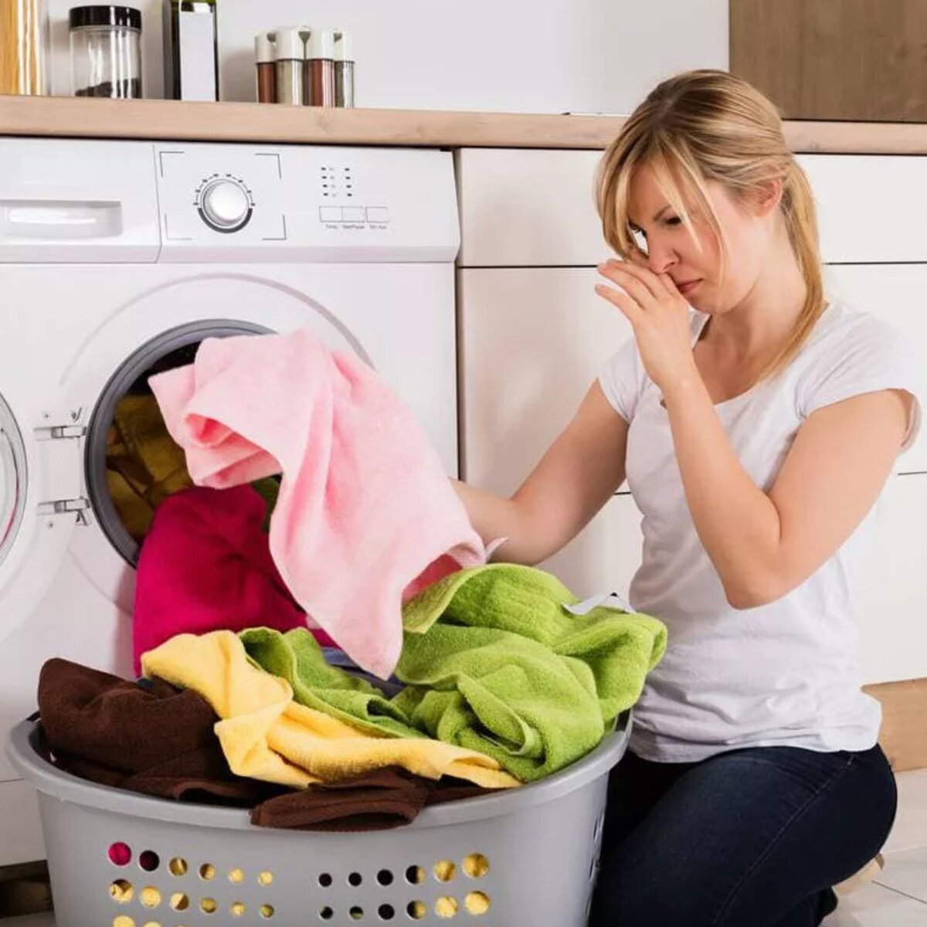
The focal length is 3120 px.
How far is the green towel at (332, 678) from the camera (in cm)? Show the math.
Opposite edges: (246, 630), (426, 736)
Physical size ≈ 21.8 cm
Apparent size = √((426 − 246)² + (736 − 630)²) = 209 px
Depth = focal length × physical size / apparent size = 3120 × 21.8 / 209 = 325.4 cm
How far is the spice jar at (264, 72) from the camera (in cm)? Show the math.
Opposite edges: (264, 32), (267, 103)
Physical size ≈ 9.6 cm
Apparent size = √((267 − 264)² + (103 − 32)²) = 71 px
Depth = focal length × physical size / apparent size = 3120 × 9.6 / 71 = 421.9 cm
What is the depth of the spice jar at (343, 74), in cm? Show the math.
Opposite edges: (342, 30), (345, 108)
Physical size ≈ 10.6 cm
Apparent size = √((345 − 342)² + (108 − 30)²) = 78 px
Depth = focal length × physical size / apparent size = 3120 × 10.6 / 78 = 424.0 cm
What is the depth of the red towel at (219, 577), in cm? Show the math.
Opposite edges: (252, 486), (136, 669)
Physical size ≈ 25.1 cm
Apparent size = √((252 − 136)² + (669 − 486)²) = 217 px
Depth = focal length × physical size / apparent size = 3120 × 25.1 / 217 = 360.9 cm
